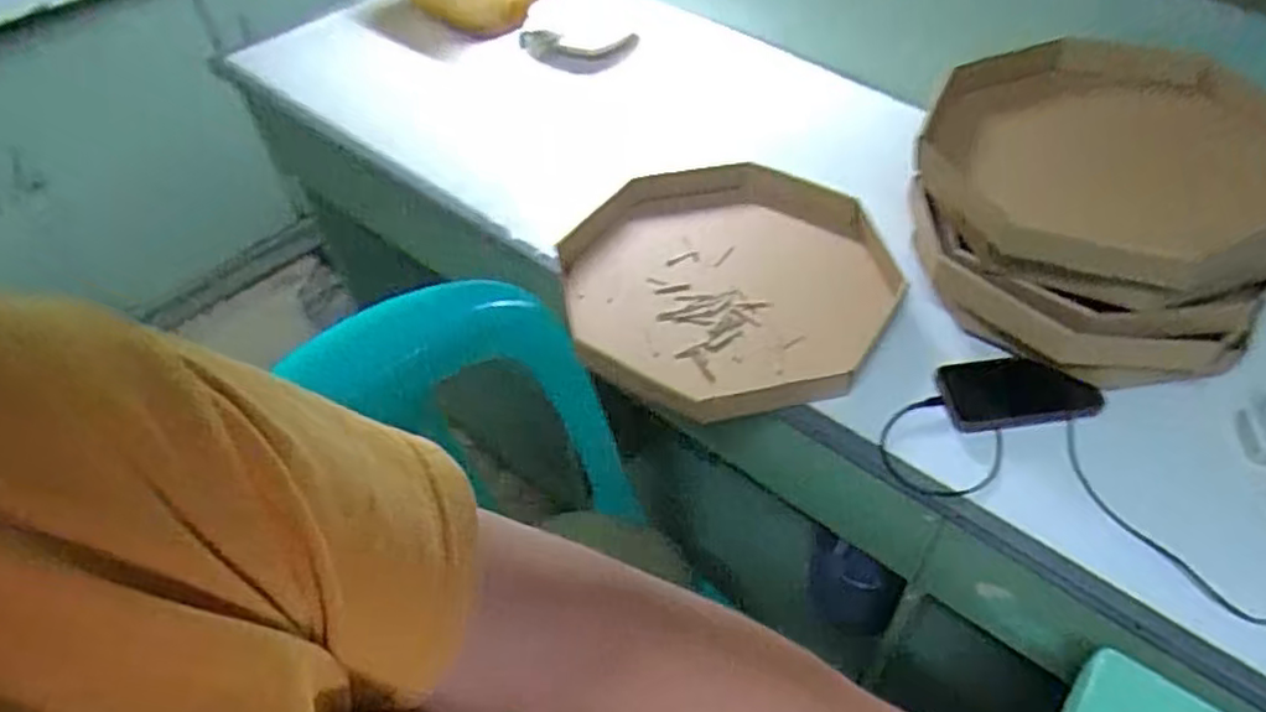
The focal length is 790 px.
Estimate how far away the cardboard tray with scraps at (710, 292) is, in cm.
86.2
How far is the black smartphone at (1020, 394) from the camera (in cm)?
77.9
